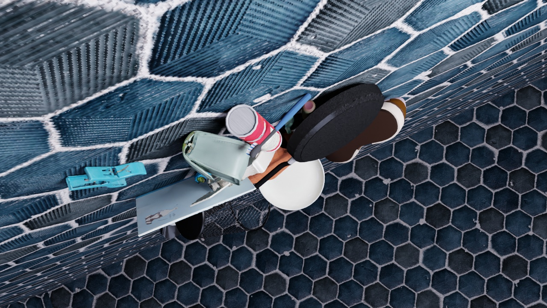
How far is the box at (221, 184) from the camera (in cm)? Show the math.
Edge pixels: (191, 204), (272, 158)
Real span across the view ≈ 19.1 cm
Apparent span = √((272 − 191)² + (204 − 158)²) = 93 px
Focal length ≈ 390 px
Distance = focal length × real span ÷ apparent span = 390 × 19.1 ÷ 93 = 80.1 cm
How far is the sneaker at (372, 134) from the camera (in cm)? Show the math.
Edge pixels: (337, 162), (404, 99)
Real span across the view ≈ 24.4 cm
Apparent span = √((404 − 337)² + (162 − 99)²) = 92 px
Distance = focal length × real span ÷ apparent span = 390 × 24.4 ÷ 92 = 103.4 cm
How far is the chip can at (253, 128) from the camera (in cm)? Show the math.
Edge pixels: (229, 110), (276, 150)
Real span across the view ≈ 10.8 cm
Apparent span = √((276 − 229)² + (150 − 110)²) = 62 px
Distance = focal length × real span ÷ apparent span = 390 × 10.8 ÷ 62 = 67.9 cm
